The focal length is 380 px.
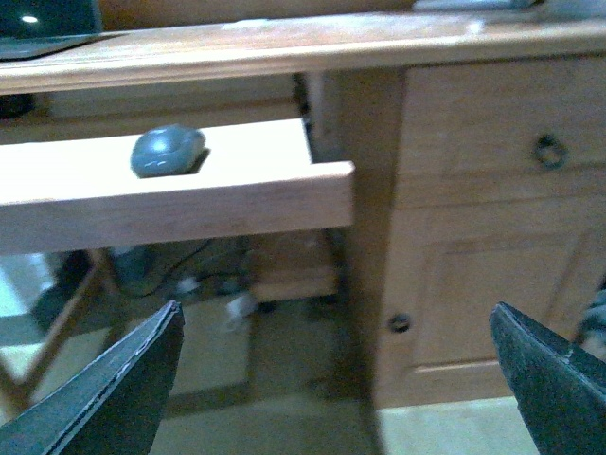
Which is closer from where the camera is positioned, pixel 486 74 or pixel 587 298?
pixel 486 74

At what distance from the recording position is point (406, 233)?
564 mm

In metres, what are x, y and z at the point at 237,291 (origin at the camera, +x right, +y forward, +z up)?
(-0.199, 1.133, -0.178)

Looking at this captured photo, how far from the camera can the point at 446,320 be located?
2.246 feet

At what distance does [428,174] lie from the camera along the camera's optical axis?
50.4 cm

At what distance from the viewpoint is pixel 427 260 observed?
597 millimetres

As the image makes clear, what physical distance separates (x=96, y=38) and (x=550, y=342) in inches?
30.24

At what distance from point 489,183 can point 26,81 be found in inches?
22.59

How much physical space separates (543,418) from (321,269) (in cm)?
96.0

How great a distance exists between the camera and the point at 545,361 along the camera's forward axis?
80mm

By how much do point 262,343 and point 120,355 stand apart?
3.057 feet

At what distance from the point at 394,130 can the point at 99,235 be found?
0.37 m

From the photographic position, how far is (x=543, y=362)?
81 millimetres

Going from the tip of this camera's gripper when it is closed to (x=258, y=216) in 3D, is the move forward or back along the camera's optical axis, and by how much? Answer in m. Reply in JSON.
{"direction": "forward", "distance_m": 0.181}

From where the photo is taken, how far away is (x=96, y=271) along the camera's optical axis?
1.11m

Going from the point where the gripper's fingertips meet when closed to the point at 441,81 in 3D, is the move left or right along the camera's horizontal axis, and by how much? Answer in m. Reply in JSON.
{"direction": "right", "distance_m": 0.152}

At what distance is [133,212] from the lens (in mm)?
274

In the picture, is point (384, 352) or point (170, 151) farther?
point (384, 352)

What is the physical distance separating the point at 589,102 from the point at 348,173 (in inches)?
15.45

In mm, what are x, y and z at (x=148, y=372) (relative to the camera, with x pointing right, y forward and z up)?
(-34, 82, -31)

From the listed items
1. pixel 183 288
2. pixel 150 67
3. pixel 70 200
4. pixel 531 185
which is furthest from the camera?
pixel 183 288

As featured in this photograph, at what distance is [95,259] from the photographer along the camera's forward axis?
43.01 inches

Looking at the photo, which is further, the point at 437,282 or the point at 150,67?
the point at 437,282

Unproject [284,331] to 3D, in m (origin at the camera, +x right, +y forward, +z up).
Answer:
(-0.050, 0.993, -0.261)

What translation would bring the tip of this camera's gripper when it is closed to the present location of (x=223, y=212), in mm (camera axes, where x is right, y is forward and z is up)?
(-66, 178, 37)

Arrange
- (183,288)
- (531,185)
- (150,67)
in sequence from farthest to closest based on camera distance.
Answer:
1. (183,288)
2. (531,185)
3. (150,67)

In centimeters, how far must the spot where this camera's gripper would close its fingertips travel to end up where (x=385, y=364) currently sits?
70.7
